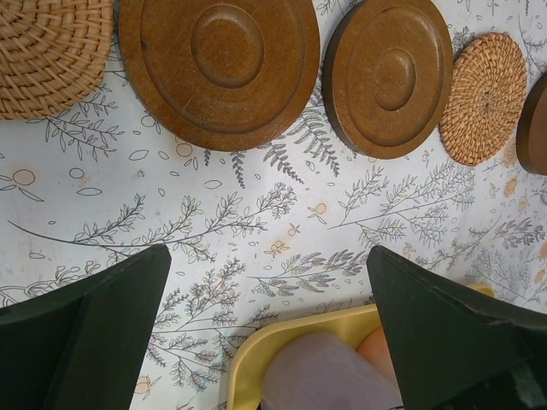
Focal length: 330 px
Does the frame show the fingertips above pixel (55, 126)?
no
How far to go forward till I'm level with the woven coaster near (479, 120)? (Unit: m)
approx. 0.158 meters
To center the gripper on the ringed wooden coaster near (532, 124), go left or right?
right
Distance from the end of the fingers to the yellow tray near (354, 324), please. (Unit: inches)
approx. 6.9 inches
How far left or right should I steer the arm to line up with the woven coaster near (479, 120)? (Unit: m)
0.179 meters right
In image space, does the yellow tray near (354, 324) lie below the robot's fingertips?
yes
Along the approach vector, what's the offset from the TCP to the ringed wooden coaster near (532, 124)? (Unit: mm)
approx. 178 millimeters
